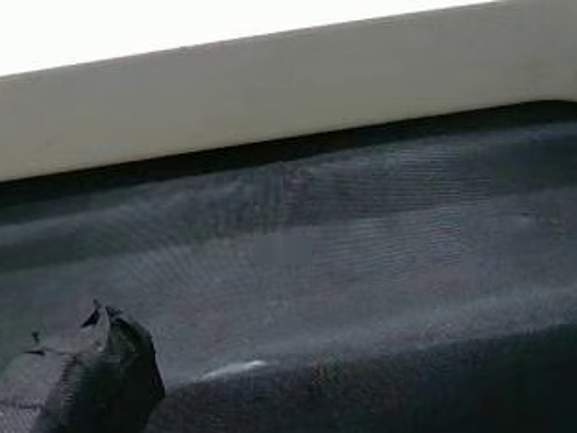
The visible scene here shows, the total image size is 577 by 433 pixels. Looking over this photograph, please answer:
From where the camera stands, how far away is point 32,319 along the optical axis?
6.84 inches

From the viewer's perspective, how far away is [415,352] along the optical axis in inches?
5.70

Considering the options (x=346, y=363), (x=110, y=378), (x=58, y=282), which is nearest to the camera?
(x=110, y=378)

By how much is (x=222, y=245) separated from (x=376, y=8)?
6.9 cm

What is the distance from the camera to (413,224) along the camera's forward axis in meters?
0.178

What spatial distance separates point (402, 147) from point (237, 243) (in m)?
0.052

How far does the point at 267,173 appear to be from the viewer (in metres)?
0.198

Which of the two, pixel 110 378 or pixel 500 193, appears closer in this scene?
pixel 110 378

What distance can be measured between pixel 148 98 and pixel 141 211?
0.095ft

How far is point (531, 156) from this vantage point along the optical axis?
0.190 m

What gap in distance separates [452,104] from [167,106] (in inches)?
2.91

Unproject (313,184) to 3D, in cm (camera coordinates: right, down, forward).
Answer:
(0.6, -0.8, 19.3)

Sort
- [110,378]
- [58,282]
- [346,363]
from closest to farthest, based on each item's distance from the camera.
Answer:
[110,378] → [346,363] → [58,282]

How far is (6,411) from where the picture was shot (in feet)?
0.244

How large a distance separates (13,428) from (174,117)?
13.5 centimetres

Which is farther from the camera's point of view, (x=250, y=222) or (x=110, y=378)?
(x=250, y=222)

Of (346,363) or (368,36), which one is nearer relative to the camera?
(346,363)

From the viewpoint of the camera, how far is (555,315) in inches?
5.75

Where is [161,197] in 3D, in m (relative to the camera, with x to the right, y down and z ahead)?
(-0.033, -0.005, 0.198)

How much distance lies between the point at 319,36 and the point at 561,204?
7.1 centimetres

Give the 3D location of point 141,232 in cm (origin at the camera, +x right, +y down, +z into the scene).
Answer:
(-3.6, 0.4, 18.9)

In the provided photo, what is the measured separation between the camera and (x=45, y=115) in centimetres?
19.9

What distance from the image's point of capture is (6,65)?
7.70 inches
